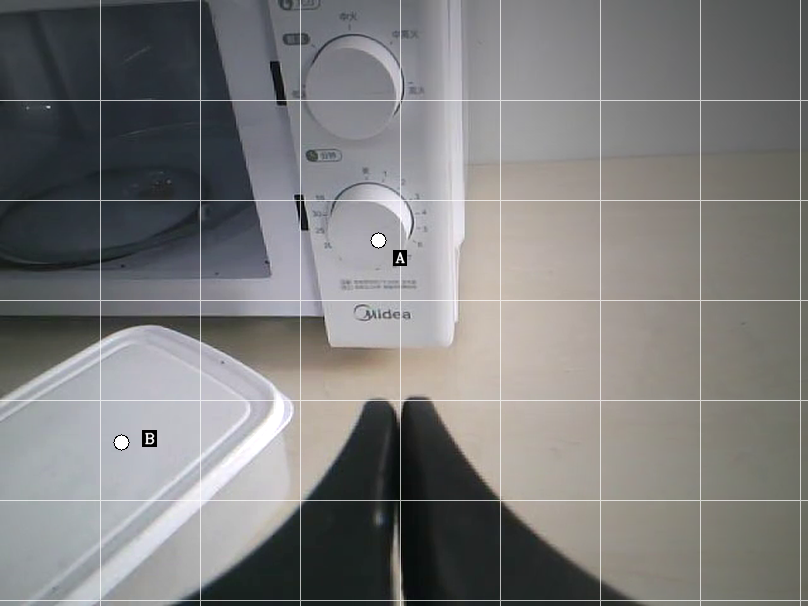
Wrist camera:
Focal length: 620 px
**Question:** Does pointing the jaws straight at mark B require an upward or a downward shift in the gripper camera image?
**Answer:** down

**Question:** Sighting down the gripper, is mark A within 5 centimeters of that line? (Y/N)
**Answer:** Y

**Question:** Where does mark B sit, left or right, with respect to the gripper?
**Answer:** left

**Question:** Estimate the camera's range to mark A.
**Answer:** 33.5 centimeters

